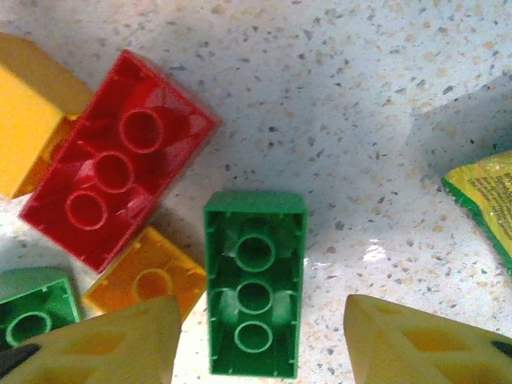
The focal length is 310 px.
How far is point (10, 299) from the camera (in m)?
0.109
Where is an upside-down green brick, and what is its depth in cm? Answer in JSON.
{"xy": [254, 293], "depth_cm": 11.2}
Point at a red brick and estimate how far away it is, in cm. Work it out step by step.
Position in the image: (116, 160)
Endpoints: (71, 131), (162, 195)
Size in pixels = √((162 - 71)² + (195 - 131)²) = 111 px
Physical size ≈ 3.2 cm
Distance = focal length × physical size / size in pixels = 310 × 3.2 / 111 = 8.9 cm
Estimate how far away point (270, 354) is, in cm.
11.8
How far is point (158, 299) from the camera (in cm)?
8.6
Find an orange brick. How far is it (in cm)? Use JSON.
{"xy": [144, 280], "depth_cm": 11.5}
